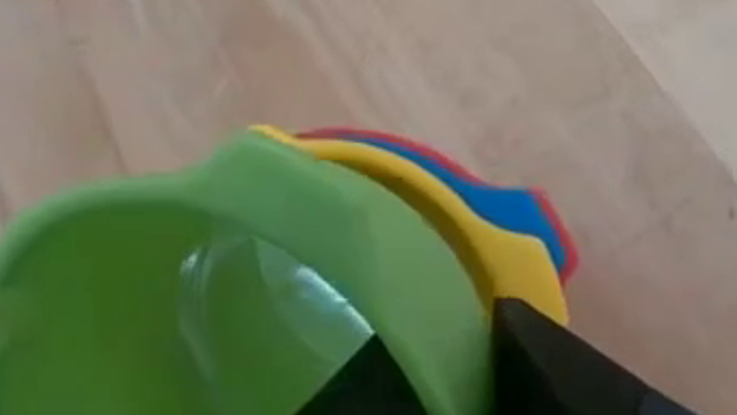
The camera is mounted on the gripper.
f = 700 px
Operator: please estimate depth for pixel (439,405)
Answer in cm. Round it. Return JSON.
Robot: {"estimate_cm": 8}
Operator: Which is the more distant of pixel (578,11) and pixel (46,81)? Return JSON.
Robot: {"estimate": "pixel (46,81)"}
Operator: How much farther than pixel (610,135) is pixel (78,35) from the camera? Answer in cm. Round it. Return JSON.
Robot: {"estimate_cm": 7}
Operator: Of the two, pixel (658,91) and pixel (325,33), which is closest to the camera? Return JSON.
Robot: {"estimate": "pixel (658,91)"}
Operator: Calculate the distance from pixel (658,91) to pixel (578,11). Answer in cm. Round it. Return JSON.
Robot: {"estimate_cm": 3}
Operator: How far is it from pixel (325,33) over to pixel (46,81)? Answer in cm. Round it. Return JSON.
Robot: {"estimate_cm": 10}
